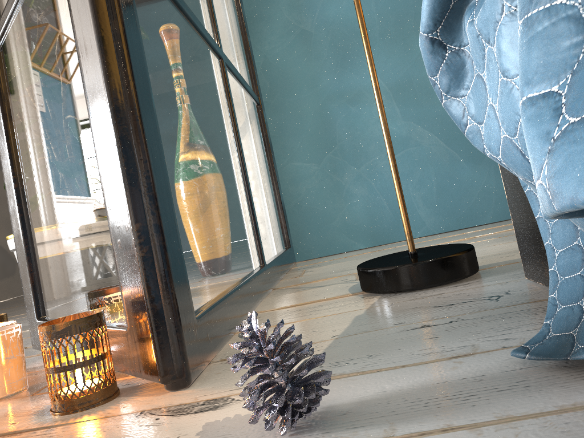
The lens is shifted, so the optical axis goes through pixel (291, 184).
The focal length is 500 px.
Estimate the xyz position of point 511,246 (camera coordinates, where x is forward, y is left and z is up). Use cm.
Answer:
(121, -53, -15)

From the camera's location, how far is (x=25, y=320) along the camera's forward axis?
1.88 m

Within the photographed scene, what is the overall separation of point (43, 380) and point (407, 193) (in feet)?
4.71

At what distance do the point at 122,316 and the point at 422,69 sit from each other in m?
1.59

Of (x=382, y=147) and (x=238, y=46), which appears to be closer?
(x=238, y=46)

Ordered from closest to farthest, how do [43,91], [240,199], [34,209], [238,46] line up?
1. [43,91]
2. [34,209]
3. [240,199]
4. [238,46]

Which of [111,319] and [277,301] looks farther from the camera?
[277,301]

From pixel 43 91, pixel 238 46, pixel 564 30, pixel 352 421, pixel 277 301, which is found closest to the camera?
pixel 564 30

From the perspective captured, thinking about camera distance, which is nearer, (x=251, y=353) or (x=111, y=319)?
(x=251, y=353)

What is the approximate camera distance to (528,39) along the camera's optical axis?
0.20 metres

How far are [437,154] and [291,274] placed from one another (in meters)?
0.77

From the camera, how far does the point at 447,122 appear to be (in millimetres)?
1935

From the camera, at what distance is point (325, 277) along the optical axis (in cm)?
135

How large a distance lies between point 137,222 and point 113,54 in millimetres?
211

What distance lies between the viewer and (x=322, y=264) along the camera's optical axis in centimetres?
170

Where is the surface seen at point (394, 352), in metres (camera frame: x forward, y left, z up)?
(0.57, -0.12, -0.19)

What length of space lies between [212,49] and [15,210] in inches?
22.7

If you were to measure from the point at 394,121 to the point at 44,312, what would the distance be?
1395mm

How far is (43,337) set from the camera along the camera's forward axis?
23.6 inches

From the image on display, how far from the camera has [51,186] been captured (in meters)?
0.87

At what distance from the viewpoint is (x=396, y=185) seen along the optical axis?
1.01m

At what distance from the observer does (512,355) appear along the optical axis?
46cm

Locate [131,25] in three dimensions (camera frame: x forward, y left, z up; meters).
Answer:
(0.67, 0.21, 0.21)
